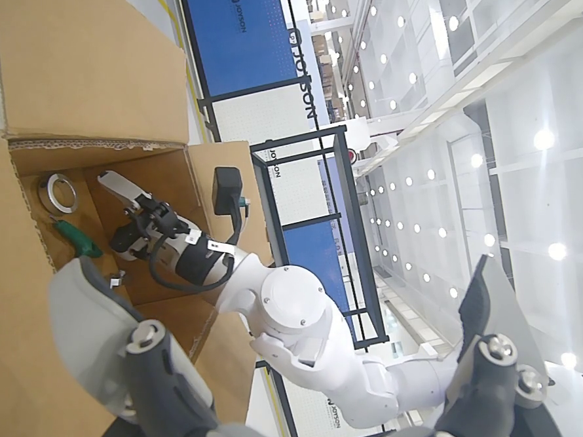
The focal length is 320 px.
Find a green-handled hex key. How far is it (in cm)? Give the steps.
Position in the image: (77, 237)
Edge pixels: (58, 219), (93, 258)
Apparent size = √((93 - 58)² + (258 - 219)²) = 52 px
True size ≈ 6.2 cm
Distance = focal length × true size / apparent size = 320 × 6.2 / 52 = 38.2 cm
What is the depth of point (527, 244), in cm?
461.8
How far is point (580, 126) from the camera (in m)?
3.70
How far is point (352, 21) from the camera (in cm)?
540.3
